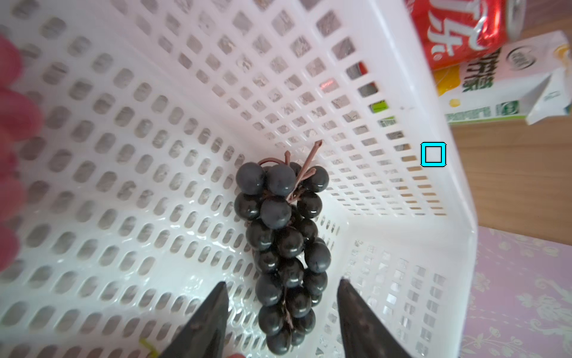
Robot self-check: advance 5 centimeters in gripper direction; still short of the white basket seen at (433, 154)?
no
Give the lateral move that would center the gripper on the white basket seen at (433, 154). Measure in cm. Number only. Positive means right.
+7.8
